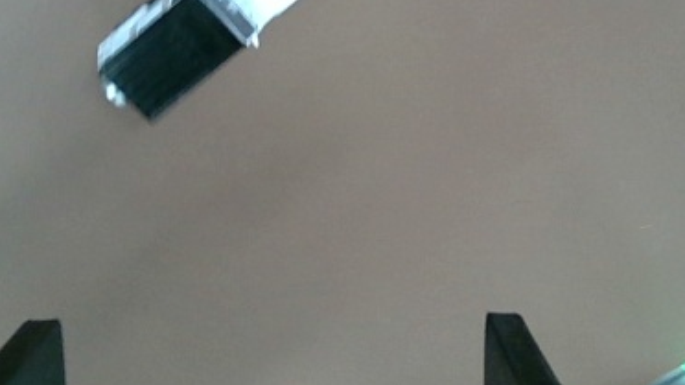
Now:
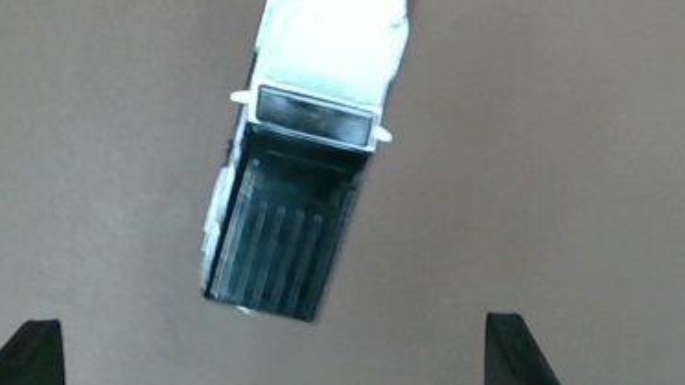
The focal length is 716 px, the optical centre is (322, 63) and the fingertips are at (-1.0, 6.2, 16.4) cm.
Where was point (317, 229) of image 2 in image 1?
[190, 68]
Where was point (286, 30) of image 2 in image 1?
out of view
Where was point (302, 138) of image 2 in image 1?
[215, 15]
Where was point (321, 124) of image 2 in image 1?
[230, 12]
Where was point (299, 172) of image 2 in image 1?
[202, 32]
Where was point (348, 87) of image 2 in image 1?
[252, 3]
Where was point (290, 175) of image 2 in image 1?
[195, 30]
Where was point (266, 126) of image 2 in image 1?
out of view
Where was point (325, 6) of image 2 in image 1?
out of view
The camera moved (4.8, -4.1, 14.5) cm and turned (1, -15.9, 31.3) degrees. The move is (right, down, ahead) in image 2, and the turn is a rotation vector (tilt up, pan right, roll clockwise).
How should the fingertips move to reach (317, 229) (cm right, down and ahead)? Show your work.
In image 1: (190, 68)
Lens distortion: small
With the camera's turn undone = (190, 68) rotated by (-1, 15.9, -31.3) degrees = (406, 94)
Shift in y = 94 - 229 = -135 px
Pixels from centre = 94 - 63 = 31 px
Depth = (focal length · move down - pixels from centre · move ahead) / shift = (716 · (-4.1) - 31 · 14.5) / (-135) = (-2935.6 - 449.5) / (-135) = -3385.1 / (-135) = 25.1 cm
Right of the camera = (x - centre x) · depth / focal length = (317 - 322) · 25.1 / 716 = -0.2 cm
Down from the camera = (y - centre y) · depth / focal length = (229 - 63) · 25.1 / 716 = 5.8 cm
From the fingertips = (right, down, depth) - fingertips = (-0.2, 5.8, 25.1) - (-1.0, 6.2, 16.4) = (0.8, -0.4, 8.7) cm
Between the fingers? no
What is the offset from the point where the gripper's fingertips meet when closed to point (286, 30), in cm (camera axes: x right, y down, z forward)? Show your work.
In image 1: out of view, so can't triangulate
Depth ≈ 24.4 cm
Right of the camera = (x - centre x) · depth / focal length = (286 - 322) · 24.4 / 716 = -1.2 cm
Down from the camera = (y - centre y) · depth / focal length = (30 - 63) · 24.4 / 716 = -1.1 cm
From the fingertips = (right, down, depth) - fingertips = (-1.2, -1.1, 24.4) - (-1.0, 6.2, 16.4) = (-0.2, -7.3, 8.0) cm
Between the fingers? no
